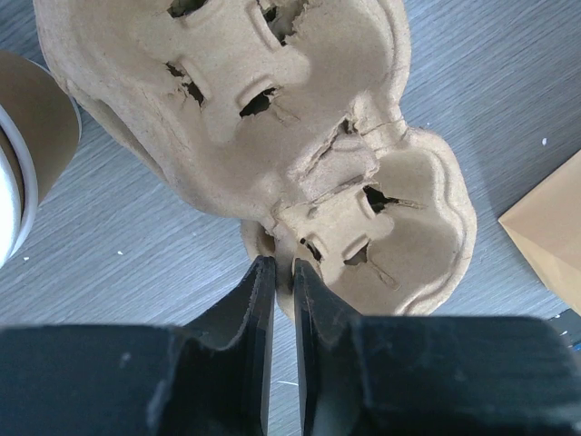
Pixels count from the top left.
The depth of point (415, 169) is 16.4cm.
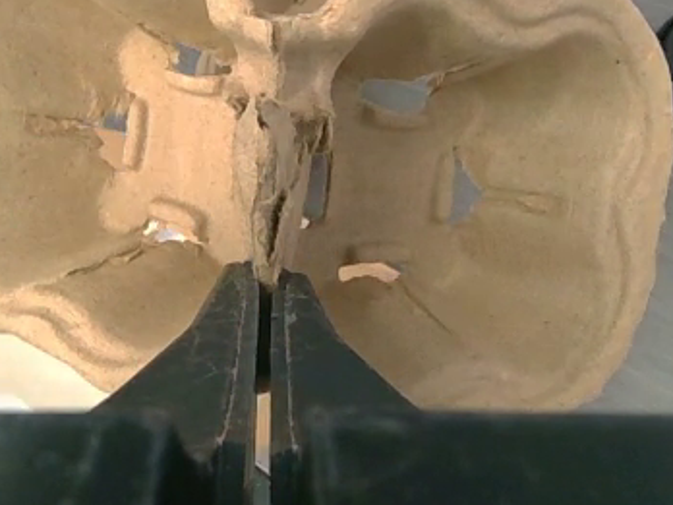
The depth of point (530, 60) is 17.4cm.
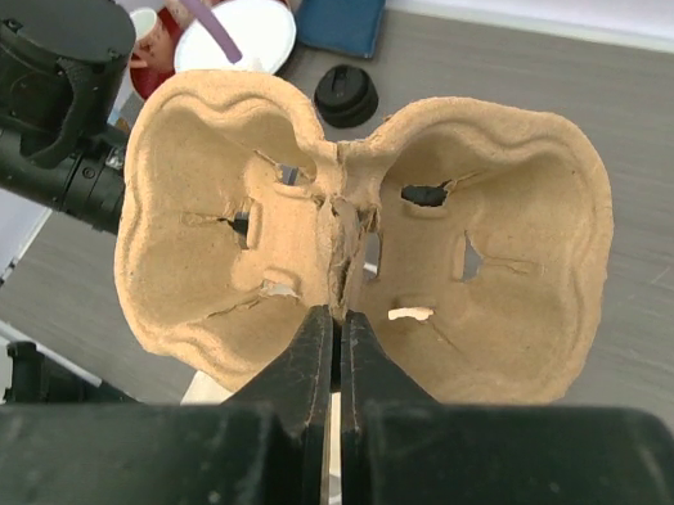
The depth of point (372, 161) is 13.6cm.
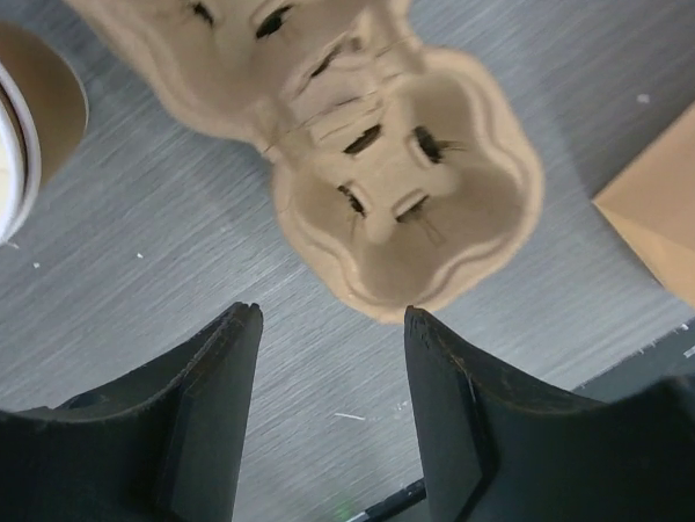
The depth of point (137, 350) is 28.5cm.
